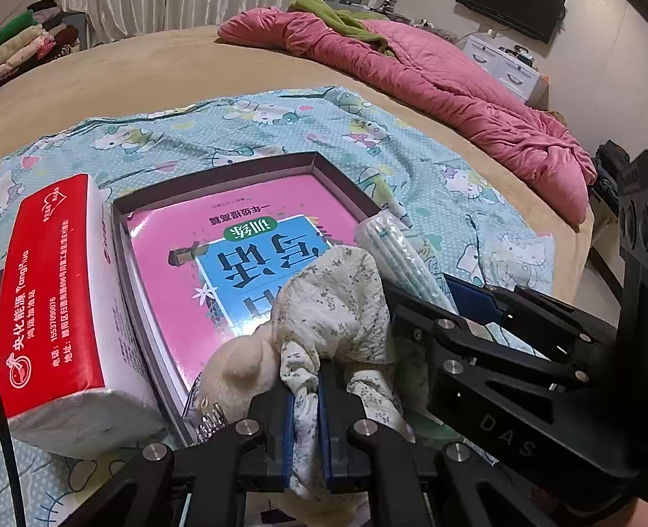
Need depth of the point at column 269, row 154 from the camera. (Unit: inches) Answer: ~14.3 in.
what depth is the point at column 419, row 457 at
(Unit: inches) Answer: ~2.5 in.
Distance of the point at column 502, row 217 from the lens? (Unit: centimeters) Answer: ~39.2 cm.
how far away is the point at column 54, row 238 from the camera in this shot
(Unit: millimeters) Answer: ~122 mm.
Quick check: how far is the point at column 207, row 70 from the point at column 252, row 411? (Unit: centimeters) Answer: ~75.9 cm.
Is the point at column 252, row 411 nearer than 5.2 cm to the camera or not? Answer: No.
